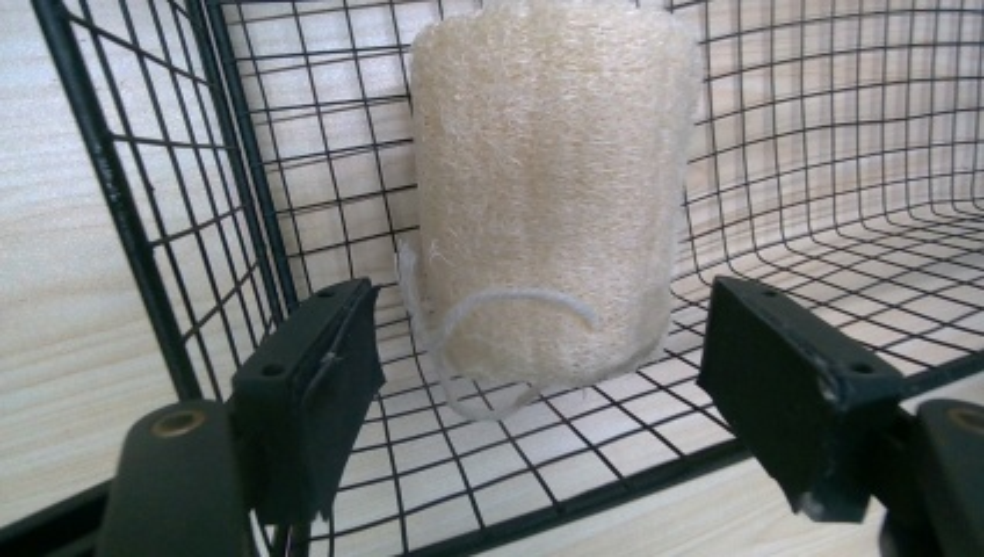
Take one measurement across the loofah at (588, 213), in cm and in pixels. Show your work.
Actual size ≈ 5.2 cm
Edge pixels: (419, 203), (681, 220)
Apparent size = √((681 - 419)² + (220 - 203)²) = 263 px
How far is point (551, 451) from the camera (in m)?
0.183
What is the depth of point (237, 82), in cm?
12.7
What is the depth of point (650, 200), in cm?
9.0
